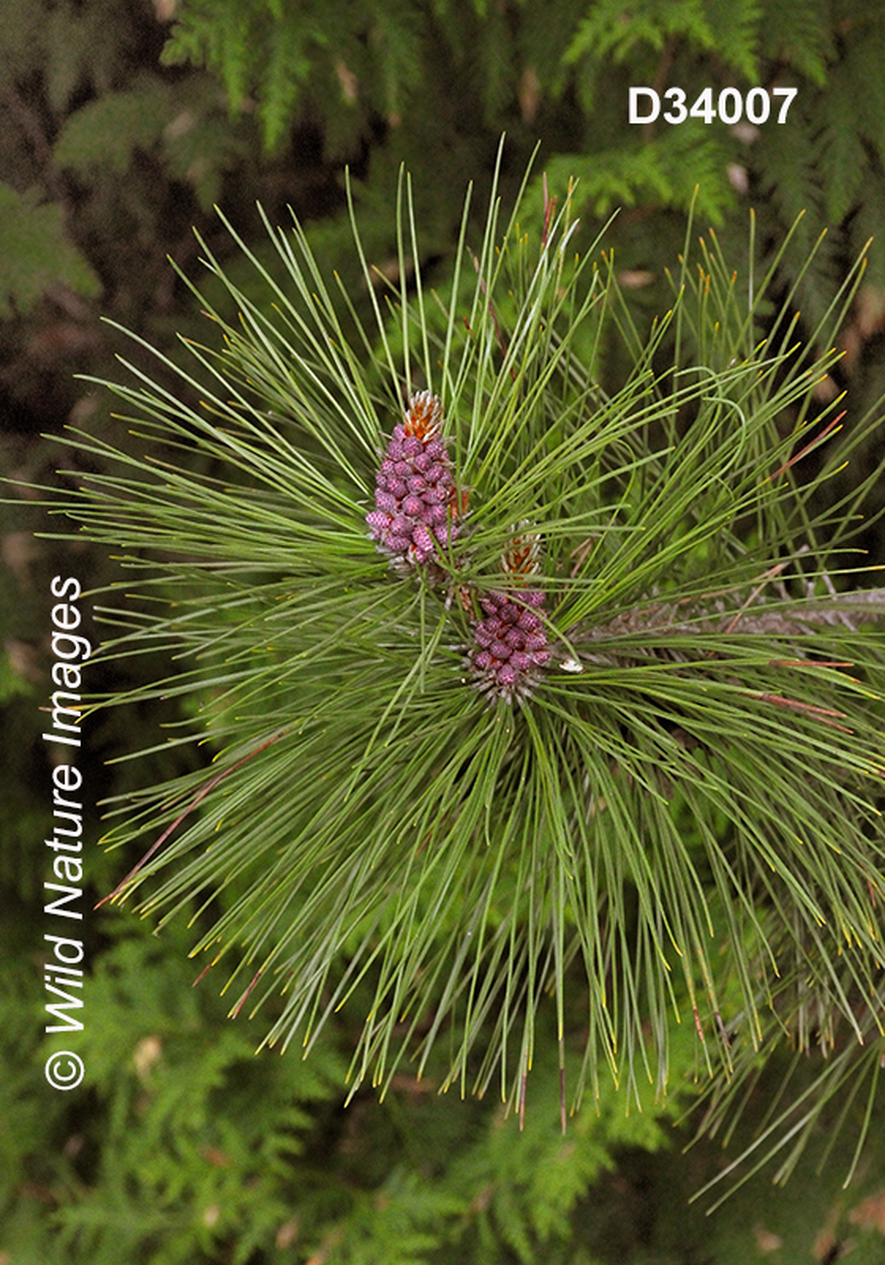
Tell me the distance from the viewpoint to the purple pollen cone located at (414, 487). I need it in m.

About 0.344 metres from the camera.

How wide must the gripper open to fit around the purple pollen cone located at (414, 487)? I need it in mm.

Close to 21 millimetres.

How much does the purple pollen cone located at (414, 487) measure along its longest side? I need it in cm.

4.5 centimetres.

